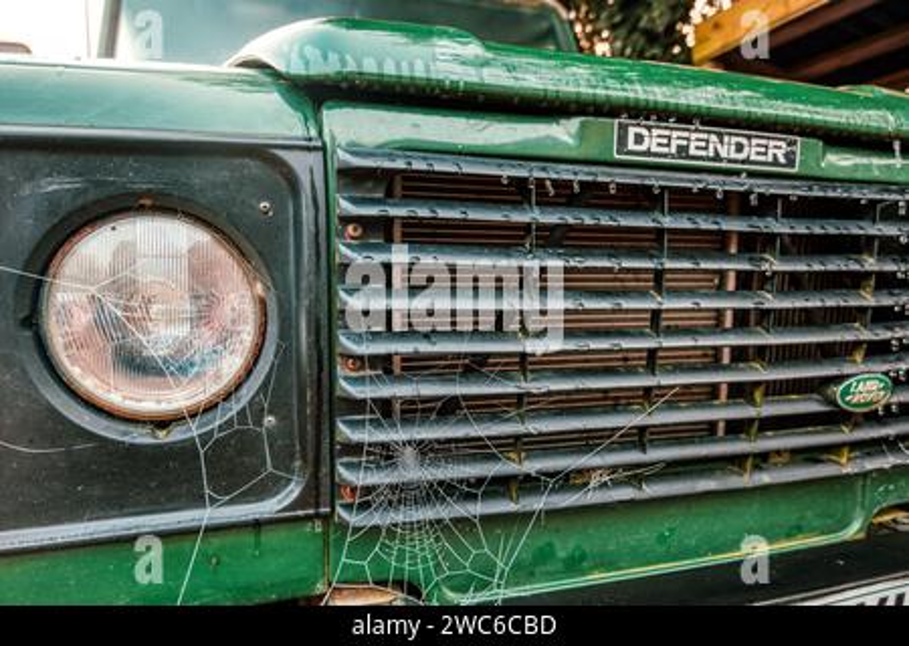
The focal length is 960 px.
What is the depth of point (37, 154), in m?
0.72
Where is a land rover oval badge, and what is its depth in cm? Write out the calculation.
Position in the image: (863, 392)
Opposite edges: (833, 398), (891, 386)
Apparent span = √((891 - 833)² + (398 - 386)²) = 59 px
Real span ≈ 6.1 cm
Depth = focal length × real span / apparent span = 960 × 6.1 / 59 = 99.3 cm
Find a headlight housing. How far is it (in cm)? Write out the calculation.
Position in the image: (152, 315)
Opposite edges: (43, 293), (261, 338)
Apparent span = √((261 - 43)² + (338 - 293)²) = 223 px
Real span ≈ 17.4 cm
Depth = focal length × real span / apparent span = 960 × 17.4 / 223 = 74.9 cm
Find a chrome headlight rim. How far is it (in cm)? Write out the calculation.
Position in the image: (178, 414)
Opposite edges: (132, 206), (186, 437)
Apparent span = √((186 - 132)² + (437 - 206)²) = 237 px
Real span ≈ 19.0 cm
Depth = focal length × real span / apparent span = 960 × 19.0 / 237 = 77.0 cm
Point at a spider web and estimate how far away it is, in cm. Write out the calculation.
Position in the image: (431, 489)
Opposite edges: (338, 562), (677, 388)
Apparent span = √((677 - 338)² + (562 - 388)²) = 381 px
Real span ≈ 33.5 cm
Depth = focal length × real span / apparent span = 960 × 33.5 / 381 = 84.4 cm
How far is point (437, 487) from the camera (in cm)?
83.4
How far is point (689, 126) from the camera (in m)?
0.88
